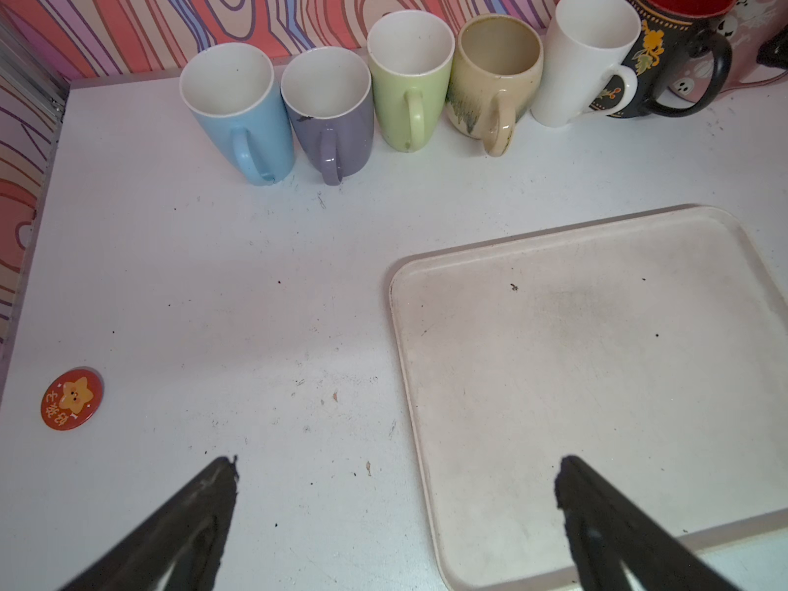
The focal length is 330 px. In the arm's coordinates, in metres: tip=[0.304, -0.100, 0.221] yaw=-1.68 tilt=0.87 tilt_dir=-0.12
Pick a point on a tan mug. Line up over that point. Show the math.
Tan mug: pixel (500, 52)
Going straight down, the gripper lands at: (390, 453)
Gap right in the picture ~ 0.120 m
Gap up in the picture ~ 0.370 m
Picture right, in the arm's axes = (cos(yaw), sin(yaw)) = (cos(-1.68), sin(-1.68)) = (-0.109, -0.994)
Picture up, in the arm's axes = (-sin(yaw), cos(yaw)) = (0.994, -0.109)
Move = gap right * picture right + gap up * picture up = 0.120 * (-0.109, -0.994) + 0.370 * (0.994, -0.109) = (0.355, -0.160) m
Goal = tip + move = (0.304, -0.100) + (0.355, -0.160) = (0.659, -0.260) m
Length of the move = sqrt(0.355**2 + (-0.160)**2) = 0.389 m
Lined up before the move (within 0.02 m)? 0.389 >= 0.02, so no
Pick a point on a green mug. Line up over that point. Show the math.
Green mug: pixel (411, 44)
Going straight down, the gripper lands at: (390, 453)
Gap right in the picture ~ 0.023 m
Gap up in the picture ~ 0.352 m
Picture right, in the arm's axes = (cos(yaw), sin(yaw)) = (cos(-1.68), sin(-1.68)) = (-0.109, -0.994)
Picture up, in the arm's axes = (-sin(yaw), cos(yaw)) = (0.994, -0.109)
Move = gap right * picture right + gap up * picture up = 0.023 * (-0.109, -0.994) + 0.352 * (0.994, -0.109) = (0.347, -0.061) m
Goal = tip + move = (0.304, -0.100) + (0.347, -0.061) = (0.651, -0.161) m
Length of the move = sqrt(0.347**2 + (-0.061)**2) = 0.352 m
Lined up before the move (within 0.02 m)? 0.352 >= 0.02, so no
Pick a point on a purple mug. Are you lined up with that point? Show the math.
Purple mug: pixel (326, 79)
Going straight down, the gripper lands at: (390, 453)
Gap right in the picture ~ -0.066 m
Gap up in the picture ~ 0.334 m
Picture right, in the arm's axes = (cos(yaw), sin(yaw)) = (cos(-1.68), sin(-1.68)) = (-0.109, -0.994)
Picture up, in the arm's axes = (-sin(yaw), cos(yaw)) = (0.994, -0.109)
Move = gap right * picture right + gap up * picture up = -0.066 * (-0.109, -0.994) + 0.334 * (0.994, -0.109) = (0.339, 0.029) m
Goal = tip + move = (0.304, -0.100) + (0.339, 0.029) = (0.643, -0.071) m
Length of the move = sqrt(0.339**2 + 0.029**2) = 0.340 m
Lined up (within 0.02 m)? 0.340 >= 0.02, so no
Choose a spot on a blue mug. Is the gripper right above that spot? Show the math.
Blue mug: pixel (231, 93)
Going straight down, the gripper lands at: (390, 453)
Gap right in the picture ~ -0.158 m
Gap up in the picture ~ 0.309 m
Picture right, in the arm's axes = (cos(yaw), sin(yaw)) = (cos(-1.68), sin(-1.68)) = (-0.109, -0.994)
Picture up, in the arm's axes = (-sin(yaw), cos(yaw)) = (0.994, -0.109)
Move = gap right * picture right + gap up * picture up = -0.158 * (-0.109, -0.994) + 0.309 * (0.994, -0.109) = (0.324, 0.123) m
Goal = tip + move = (0.304, -0.100) + (0.324, 0.123) = (0.628, 0.023) m
Length of the move = sqrt(0.324**2 + 0.123**2) = 0.347 m
Lined up (within 0.02 m)? 0.347 >= 0.02, so no
